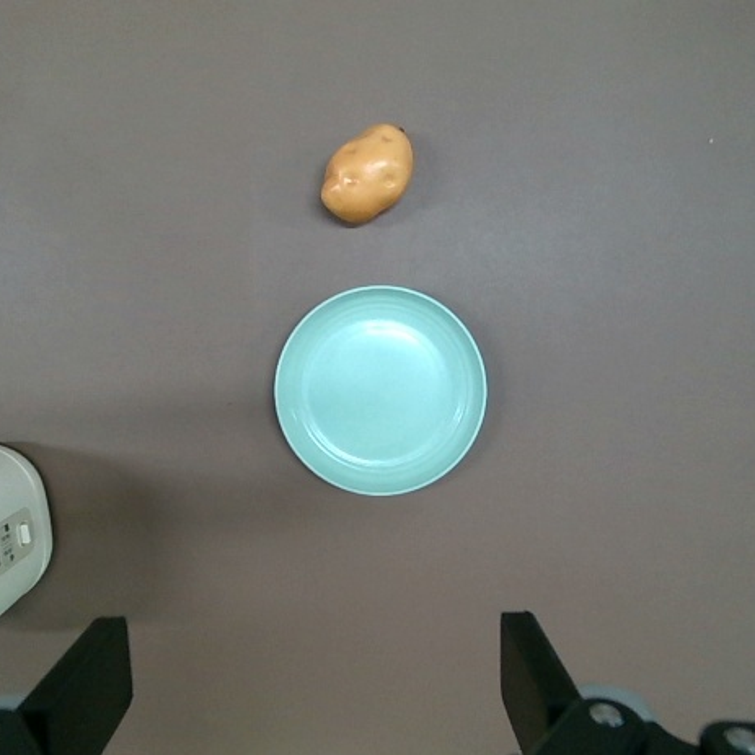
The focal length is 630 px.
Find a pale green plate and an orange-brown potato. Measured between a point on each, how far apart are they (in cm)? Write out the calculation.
Pale green plate: pixel (380, 387), depth ≈ 60.2 cm
Orange-brown potato: pixel (370, 170), depth ≈ 53.5 cm
Gap across the image ≈ 18.5 cm
Depth gap = 60.2 - 53.5 = 6.7 cm
Total distance = √(gap across the image² + depth gap²) = √(18.5² + 6.7²) = 19.7 cm
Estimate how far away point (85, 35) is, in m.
0.575
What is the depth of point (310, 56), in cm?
57.4
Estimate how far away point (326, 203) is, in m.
0.556
